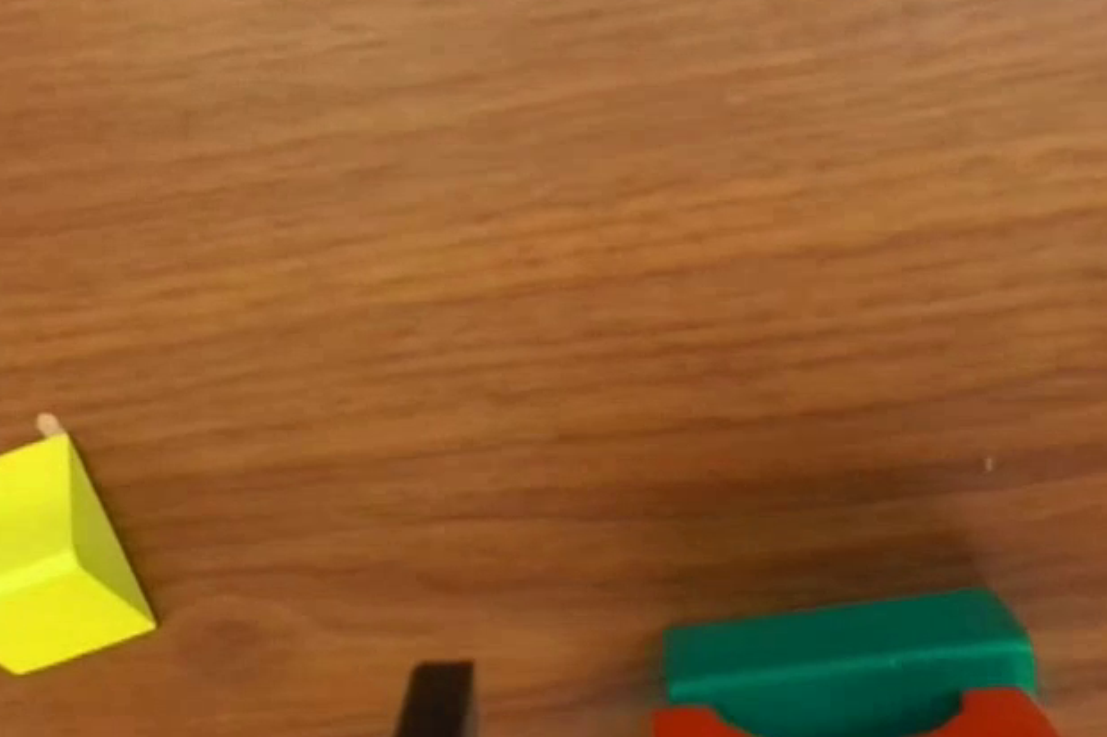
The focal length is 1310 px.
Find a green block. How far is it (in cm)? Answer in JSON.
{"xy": [834, 677], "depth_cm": 21.4}
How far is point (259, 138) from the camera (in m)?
0.221
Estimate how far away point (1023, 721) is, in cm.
20.2
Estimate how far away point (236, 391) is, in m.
0.233
